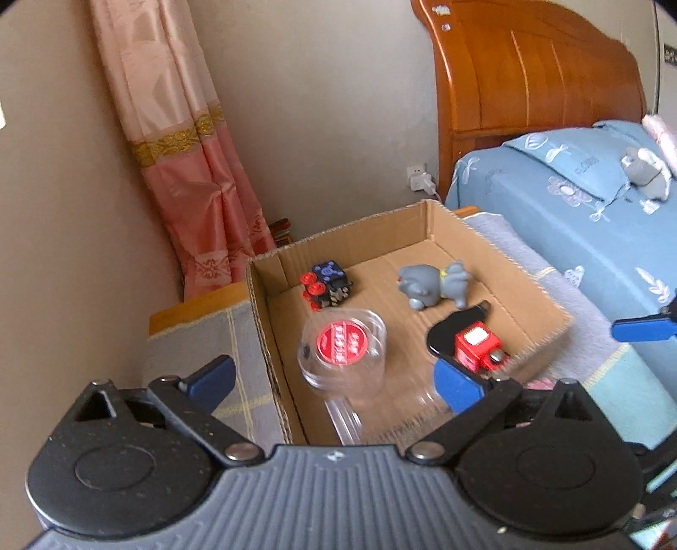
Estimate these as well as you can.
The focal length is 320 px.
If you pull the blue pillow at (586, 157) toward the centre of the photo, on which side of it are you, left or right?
Left
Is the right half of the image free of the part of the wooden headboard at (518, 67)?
No
